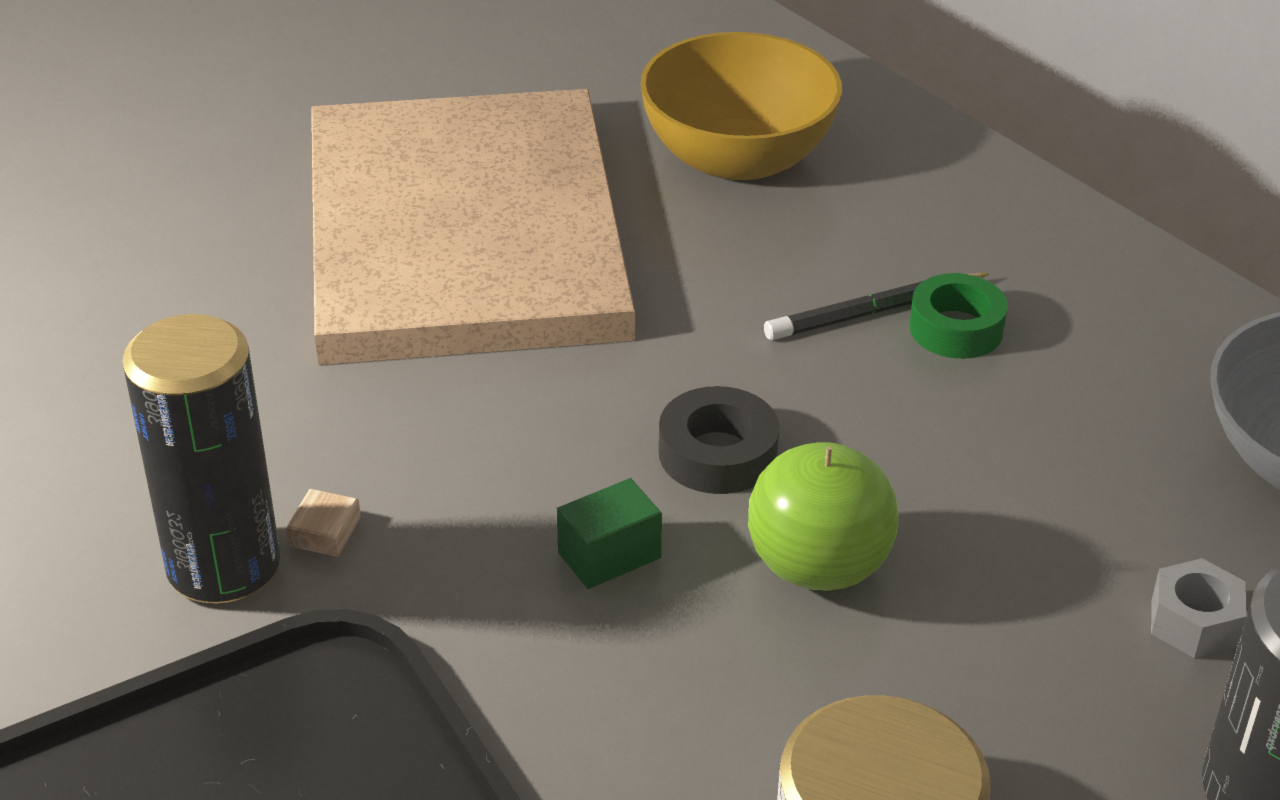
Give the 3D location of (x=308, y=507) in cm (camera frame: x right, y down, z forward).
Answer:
(-15.8, 5.1, 95.9)

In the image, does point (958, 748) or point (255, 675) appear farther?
point (255, 675)

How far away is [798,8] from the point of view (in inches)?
67.60

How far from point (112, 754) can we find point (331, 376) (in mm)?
263

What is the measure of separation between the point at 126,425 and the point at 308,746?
0.794ft

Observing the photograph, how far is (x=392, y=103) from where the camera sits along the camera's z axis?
121.7 centimetres

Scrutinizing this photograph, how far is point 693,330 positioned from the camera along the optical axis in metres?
1.09

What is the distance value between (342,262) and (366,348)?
0.06 m

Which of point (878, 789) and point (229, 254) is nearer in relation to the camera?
point (878, 789)

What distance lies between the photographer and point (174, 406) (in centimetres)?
84.7

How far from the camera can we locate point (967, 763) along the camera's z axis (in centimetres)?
81.7

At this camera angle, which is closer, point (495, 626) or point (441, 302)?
point (495, 626)

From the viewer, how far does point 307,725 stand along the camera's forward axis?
87.1 cm

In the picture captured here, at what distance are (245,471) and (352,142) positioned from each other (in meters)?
0.35

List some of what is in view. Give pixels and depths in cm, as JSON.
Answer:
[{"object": "block", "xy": [323, 522], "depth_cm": 95.1}]

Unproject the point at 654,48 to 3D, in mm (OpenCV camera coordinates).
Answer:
(9, -228, 1309)

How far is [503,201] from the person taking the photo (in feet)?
3.74

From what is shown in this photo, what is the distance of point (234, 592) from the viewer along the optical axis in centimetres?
92.2
